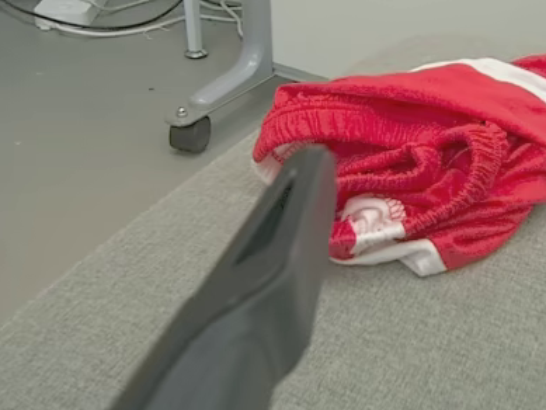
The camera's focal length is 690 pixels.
3D distance between the spot at (275, 146) and the spot at (256, 375):
9.7 inches
3D distance between the spot at (76, 195) and the spot at (437, 250):
32.9 inches
3D distance between the spot at (6, 84) and the spot at (270, 320):
51.3 inches
